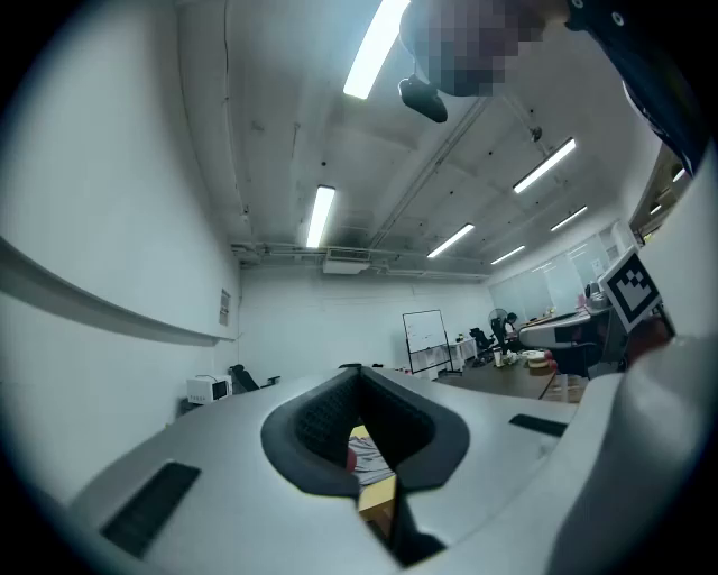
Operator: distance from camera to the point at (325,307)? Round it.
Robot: 402 centimeters
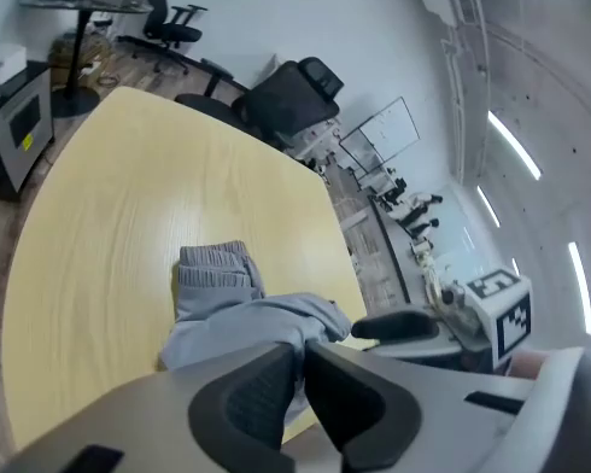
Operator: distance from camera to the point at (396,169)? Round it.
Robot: 482 centimeters
